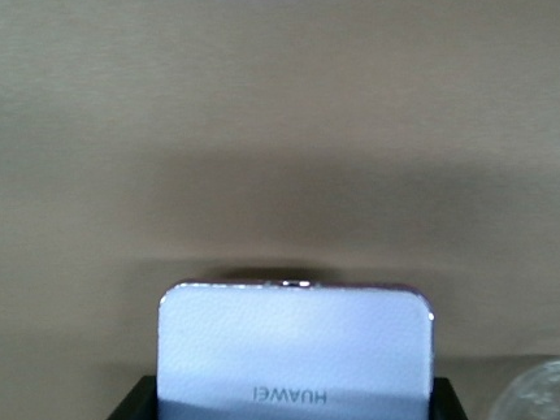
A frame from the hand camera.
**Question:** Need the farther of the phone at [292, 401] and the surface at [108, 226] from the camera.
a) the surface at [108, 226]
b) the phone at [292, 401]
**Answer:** a

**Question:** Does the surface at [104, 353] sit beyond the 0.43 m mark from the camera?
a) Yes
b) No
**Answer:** b

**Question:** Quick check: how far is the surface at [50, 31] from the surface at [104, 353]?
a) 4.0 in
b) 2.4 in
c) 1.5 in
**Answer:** a

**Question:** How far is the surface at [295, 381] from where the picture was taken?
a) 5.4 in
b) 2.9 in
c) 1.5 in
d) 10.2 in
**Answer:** a

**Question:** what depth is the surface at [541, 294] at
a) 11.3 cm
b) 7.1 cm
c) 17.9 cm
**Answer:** c

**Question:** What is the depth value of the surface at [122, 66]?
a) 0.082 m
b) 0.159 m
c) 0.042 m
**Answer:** b

